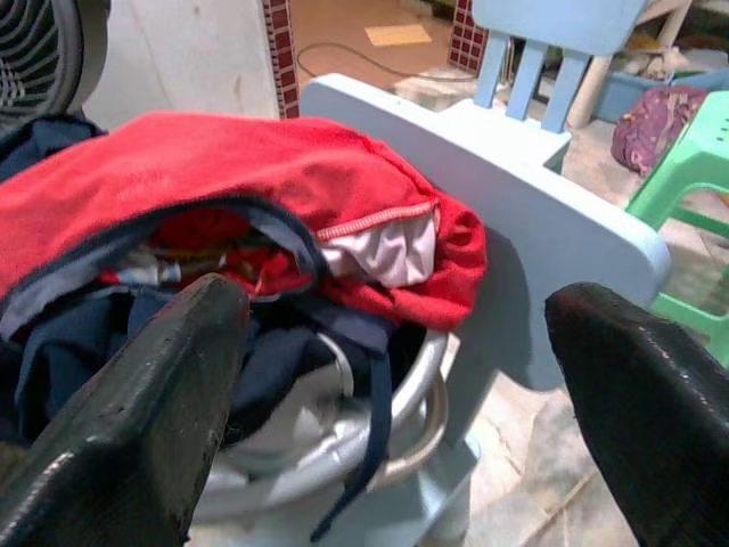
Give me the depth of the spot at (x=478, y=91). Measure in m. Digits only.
1.089
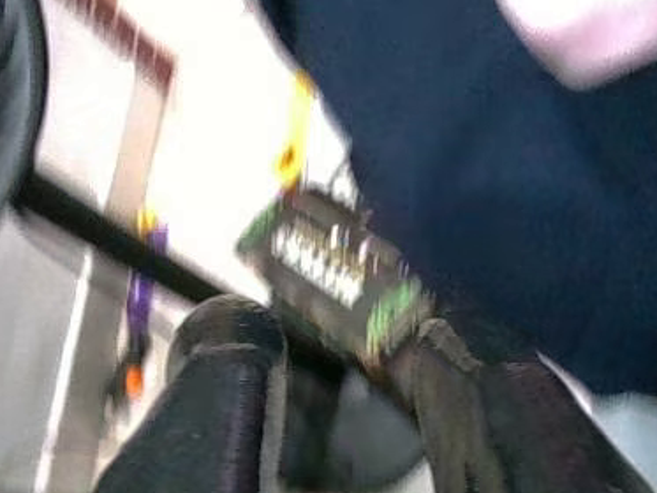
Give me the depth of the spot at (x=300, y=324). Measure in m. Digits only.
0.837
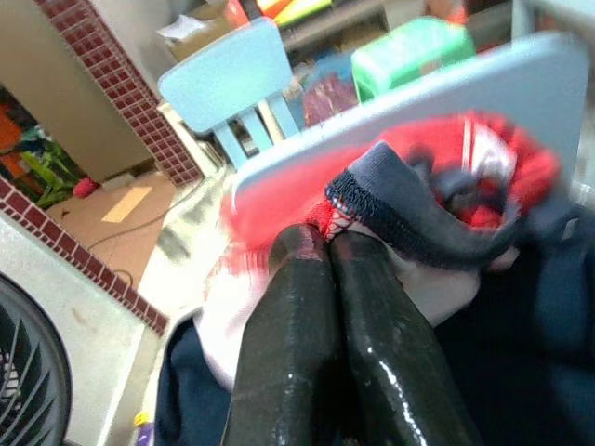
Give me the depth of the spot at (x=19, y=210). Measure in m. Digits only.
0.887
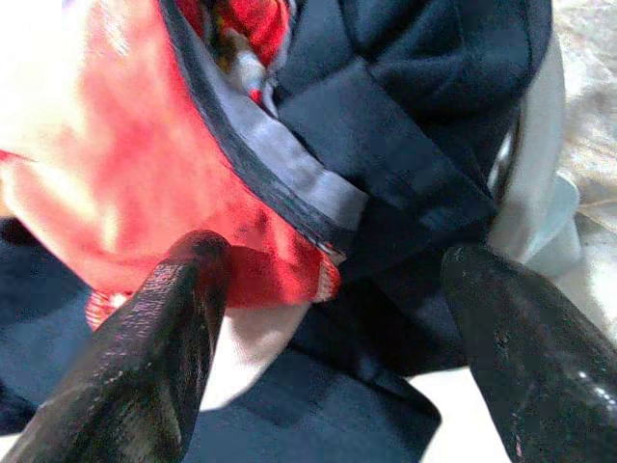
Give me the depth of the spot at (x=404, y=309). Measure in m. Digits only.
0.131
